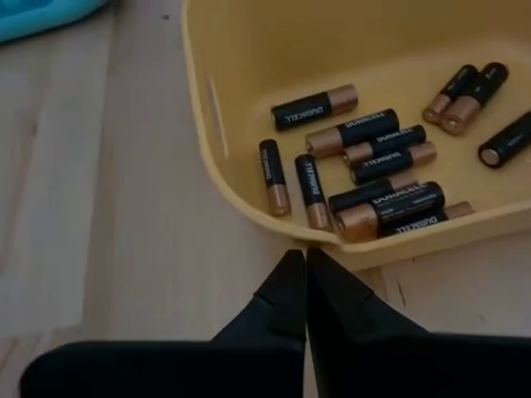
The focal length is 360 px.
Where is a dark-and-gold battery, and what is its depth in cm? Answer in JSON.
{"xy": [505, 145], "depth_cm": 17.4}
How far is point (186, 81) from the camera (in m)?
0.246
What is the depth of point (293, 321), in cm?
6.4
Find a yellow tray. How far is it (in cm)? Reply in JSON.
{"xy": [276, 50], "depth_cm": 19.7}
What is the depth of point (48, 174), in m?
0.220
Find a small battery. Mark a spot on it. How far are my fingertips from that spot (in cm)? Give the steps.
Where the fingertips would meet: at (295, 263), depth ≈ 10.9 cm
Small battery: at (325, 143), depth ≈ 18.9 cm
Forward = object depth - fingertip depth = 18.9 - 10.9 = 8.0 cm
Right of the fingertips ≈ 2.3 cm
Down from the fingertips ≈ -4.9 cm
Straight-line distance = √(forward² + right² + down²) = √(8.0² + 2.3² + (-4.9)²) = 9.7 cm
